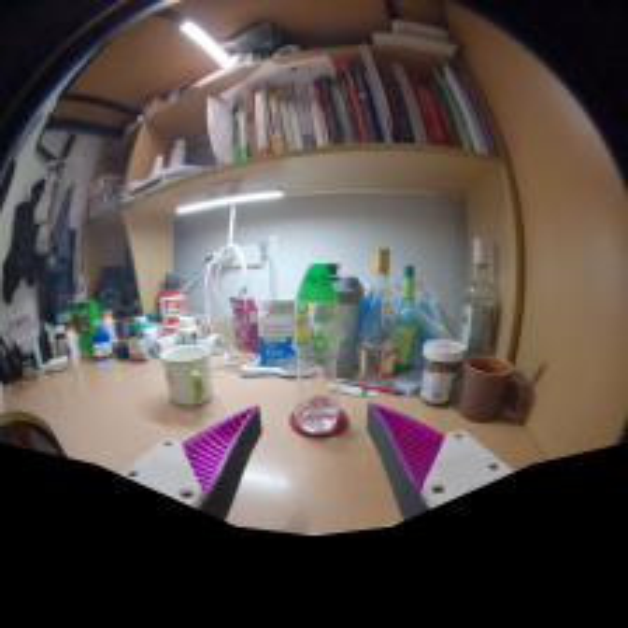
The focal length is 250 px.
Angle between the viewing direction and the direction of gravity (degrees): 80
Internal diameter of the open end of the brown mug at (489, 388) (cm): 9
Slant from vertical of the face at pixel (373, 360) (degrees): 0
